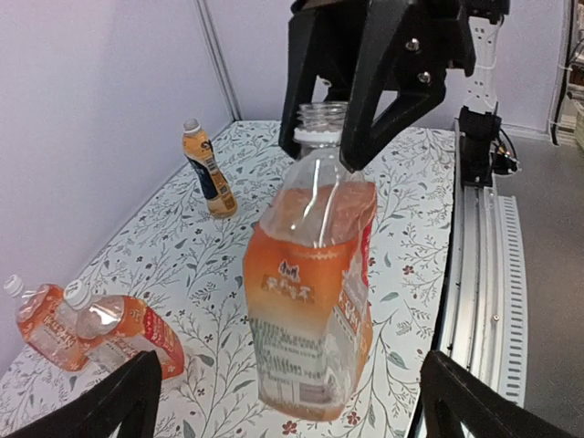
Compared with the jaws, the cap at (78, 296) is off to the left.
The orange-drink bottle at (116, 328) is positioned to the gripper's left.
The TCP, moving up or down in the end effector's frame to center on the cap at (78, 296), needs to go 11.1 cm down.
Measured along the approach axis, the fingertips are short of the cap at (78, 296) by 14.8 cm.
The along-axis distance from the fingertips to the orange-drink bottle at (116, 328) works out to 15.3 cm.
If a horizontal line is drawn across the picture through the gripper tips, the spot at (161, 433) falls below it.
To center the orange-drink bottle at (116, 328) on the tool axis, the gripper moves 19.7 cm to the left and 15.8 cm down.
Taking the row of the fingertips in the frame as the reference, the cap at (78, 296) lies above it.
